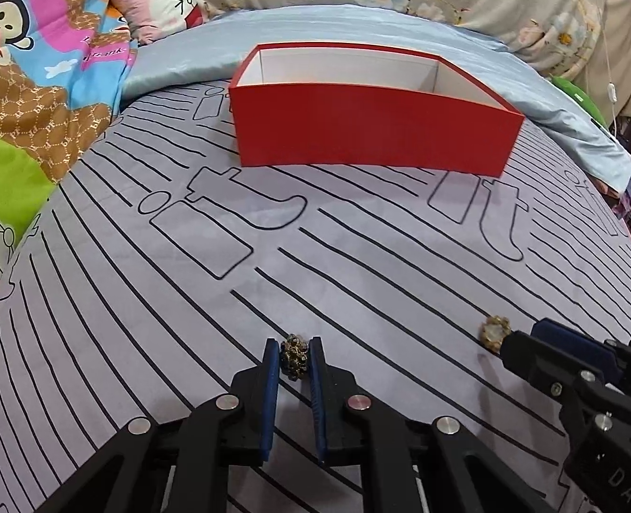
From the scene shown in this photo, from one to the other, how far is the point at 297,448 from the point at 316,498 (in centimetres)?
2.4

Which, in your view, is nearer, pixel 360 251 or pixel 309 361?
pixel 309 361

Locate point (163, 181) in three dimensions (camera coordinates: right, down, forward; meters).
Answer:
(-0.117, -0.060, 0.200)

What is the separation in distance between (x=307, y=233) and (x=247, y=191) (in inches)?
2.21

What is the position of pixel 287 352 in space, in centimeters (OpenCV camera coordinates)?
(-1.2, 4.2, 12.2)

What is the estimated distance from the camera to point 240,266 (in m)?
0.153

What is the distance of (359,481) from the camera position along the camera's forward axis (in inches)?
3.55

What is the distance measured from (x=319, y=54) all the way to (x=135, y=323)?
33.3 centimetres

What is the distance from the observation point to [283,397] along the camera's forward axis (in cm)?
11.3

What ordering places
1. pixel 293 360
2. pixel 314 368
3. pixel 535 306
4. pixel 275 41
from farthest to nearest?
1. pixel 275 41
2. pixel 535 306
3. pixel 293 360
4. pixel 314 368

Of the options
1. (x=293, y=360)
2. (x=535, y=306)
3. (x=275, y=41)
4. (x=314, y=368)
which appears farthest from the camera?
(x=275, y=41)

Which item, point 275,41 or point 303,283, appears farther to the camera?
point 275,41

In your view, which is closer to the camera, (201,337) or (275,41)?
(201,337)

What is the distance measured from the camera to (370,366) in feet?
0.403

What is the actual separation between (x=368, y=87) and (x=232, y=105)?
8.8cm

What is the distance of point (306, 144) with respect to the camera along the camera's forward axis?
19.7 centimetres

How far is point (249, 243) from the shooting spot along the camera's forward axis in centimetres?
16.3

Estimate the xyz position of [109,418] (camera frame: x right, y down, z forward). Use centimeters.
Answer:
(-9.7, 7.7, 9.6)

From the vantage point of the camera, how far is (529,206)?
0.198 meters

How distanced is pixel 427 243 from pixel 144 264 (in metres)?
0.171

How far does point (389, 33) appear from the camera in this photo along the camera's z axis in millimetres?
545

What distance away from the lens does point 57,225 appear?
0.559ft

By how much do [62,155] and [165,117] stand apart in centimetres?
18.0
